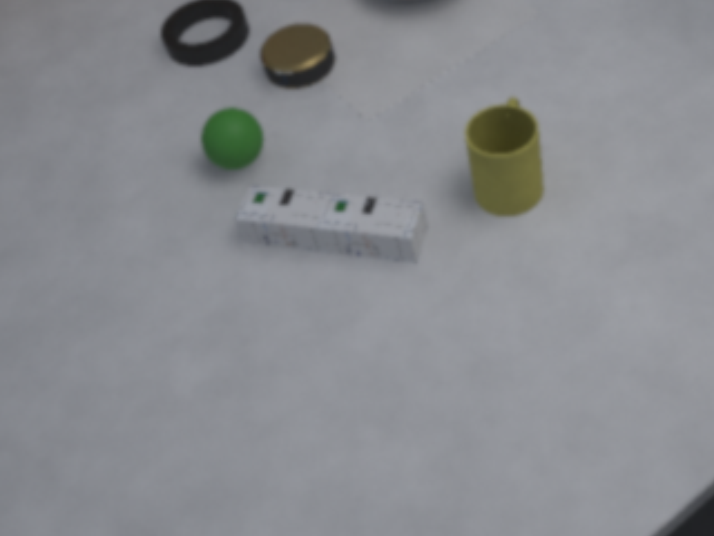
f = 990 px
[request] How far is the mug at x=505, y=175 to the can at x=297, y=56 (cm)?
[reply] approximately 33.0cm
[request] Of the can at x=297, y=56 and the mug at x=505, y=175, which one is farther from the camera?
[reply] the can
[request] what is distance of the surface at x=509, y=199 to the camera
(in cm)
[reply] approximately 94.8cm
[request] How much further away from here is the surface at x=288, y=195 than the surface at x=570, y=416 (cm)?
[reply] approximately 16.3cm
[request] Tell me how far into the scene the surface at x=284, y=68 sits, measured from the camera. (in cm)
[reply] approximately 112.0cm
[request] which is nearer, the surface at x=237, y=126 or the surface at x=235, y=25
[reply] the surface at x=237, y=126
